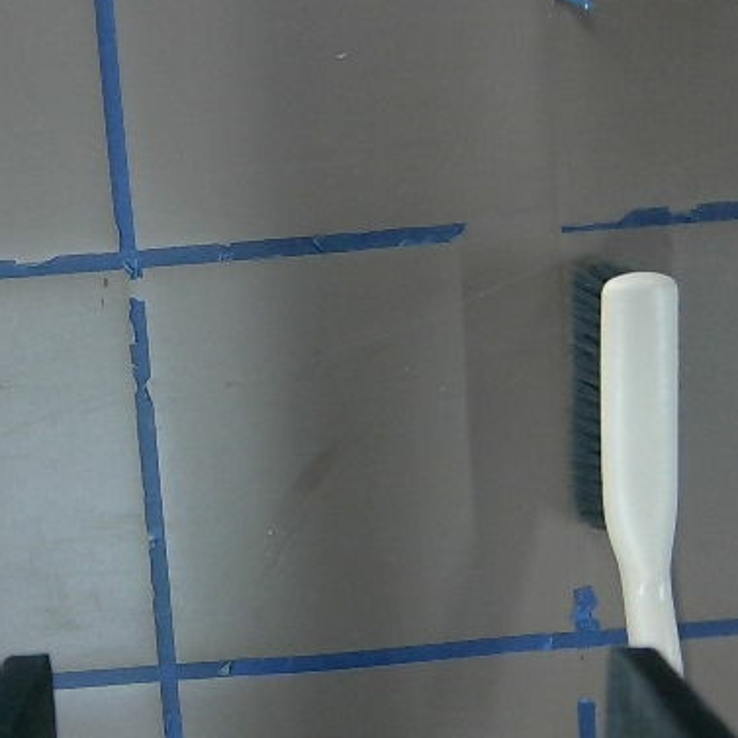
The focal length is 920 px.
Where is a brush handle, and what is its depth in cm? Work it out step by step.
Position in the image: (643, 298)
Edges: (601, 472), (676, 471)
Apparent span = √((676 - 601)² + (472 - 471)²) = 75 px
Actual span ≈ 3.7 cm
Depth = focal length × actual span / apparent span = 920 × 3.7 / 75 = 45.4 cm
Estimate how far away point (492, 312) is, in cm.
50.5
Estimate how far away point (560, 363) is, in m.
0.510
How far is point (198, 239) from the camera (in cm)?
49.8
